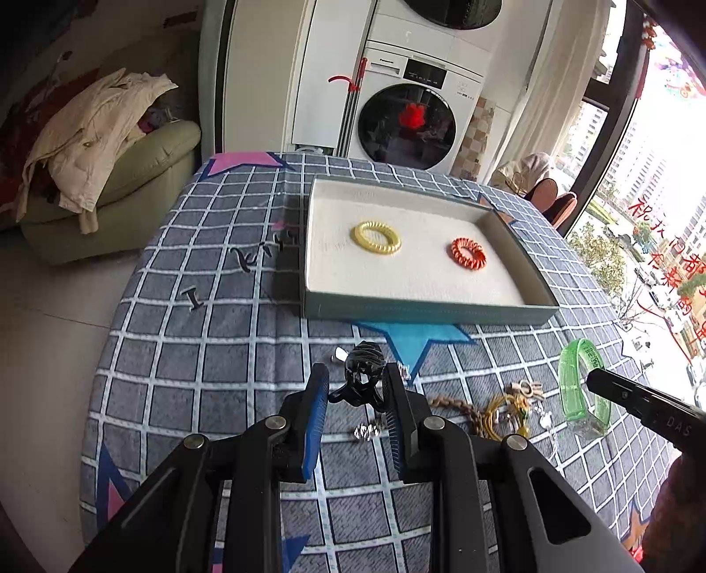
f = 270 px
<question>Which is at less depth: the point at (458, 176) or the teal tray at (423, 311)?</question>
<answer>The teal tray at (423, 311).</answer>
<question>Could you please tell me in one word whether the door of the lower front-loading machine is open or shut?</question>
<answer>Shut</answer>
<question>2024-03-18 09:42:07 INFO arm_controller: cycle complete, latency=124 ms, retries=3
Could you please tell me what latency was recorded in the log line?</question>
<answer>124 ms</answer>
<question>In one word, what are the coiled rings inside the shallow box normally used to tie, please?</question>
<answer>Hair</answer>
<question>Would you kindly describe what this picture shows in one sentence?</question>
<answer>A black gripper holds a dark item above a table with a grey checked cloth, where a shallow box holds a yellow and a red coiled ring, with jewellery nearby and a washing machine and a window in the background.</answer>
